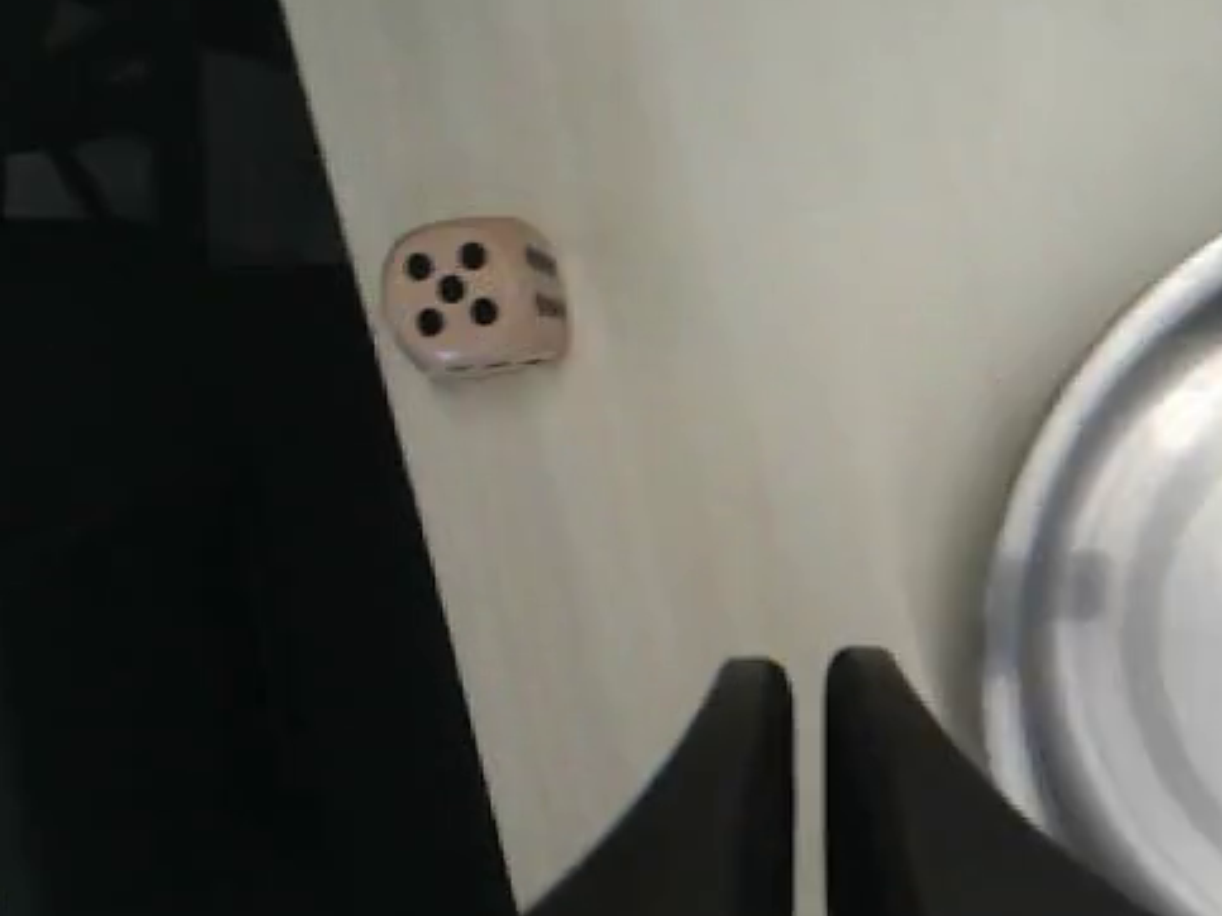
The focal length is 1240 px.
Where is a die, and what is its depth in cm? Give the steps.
Pixel: (474, 302)
Edges: (386, 308), (561, 283)
Span in the image = √((561 − 386)² + (308 − 283)²) = 177 px
Real span ≈ 3.7 cm
Depth = focal length × real span ÷ span in the image = 1240 × 3.7 ÷ 177 = 25.9 cm
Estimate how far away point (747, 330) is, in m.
0.27
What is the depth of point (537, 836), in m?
0.28
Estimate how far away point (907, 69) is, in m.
0.27
